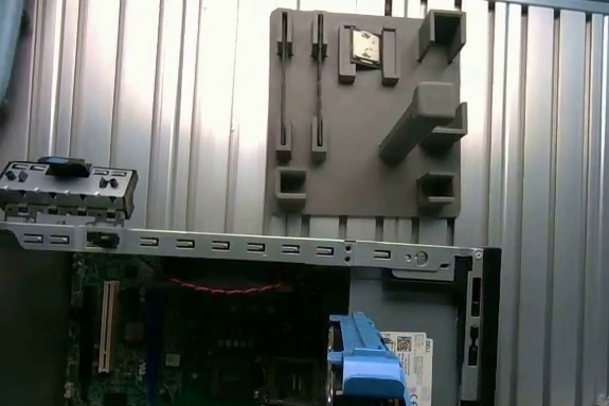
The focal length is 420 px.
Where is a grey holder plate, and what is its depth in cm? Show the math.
Pixel: (325, 169)
Edges: (269, 112), (466, 114)
Apparent size = sqrt((466 - 269)^2 + (114 - 112)^2) = 197 px
True size: about 20.3 cm
Distance from the camera = focal length * true size / apparent size = 420 * 20.3 / 197 = 43.3 cm
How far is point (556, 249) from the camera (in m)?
0.47
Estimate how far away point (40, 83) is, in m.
0.42
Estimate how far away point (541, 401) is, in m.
0.47
